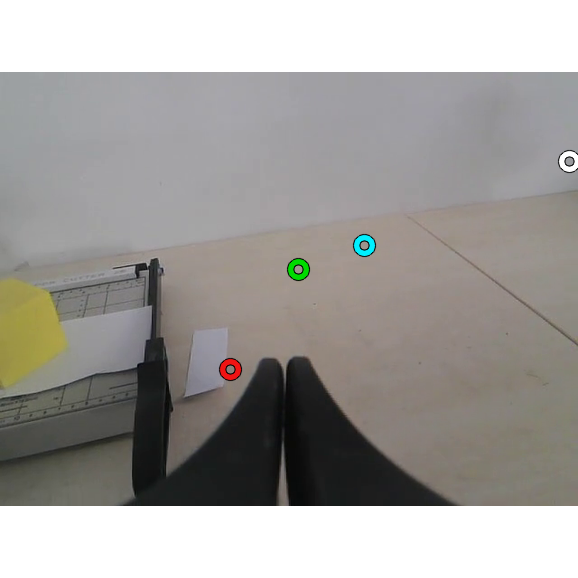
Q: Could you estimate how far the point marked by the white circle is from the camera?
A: Around 76.1 centimetres.
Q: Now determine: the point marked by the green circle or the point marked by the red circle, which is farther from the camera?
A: The point marked by the green circle.
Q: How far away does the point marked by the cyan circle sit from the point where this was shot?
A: Around 65.0 centimetres.
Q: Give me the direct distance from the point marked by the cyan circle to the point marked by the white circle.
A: Around 40.8 centimetres.
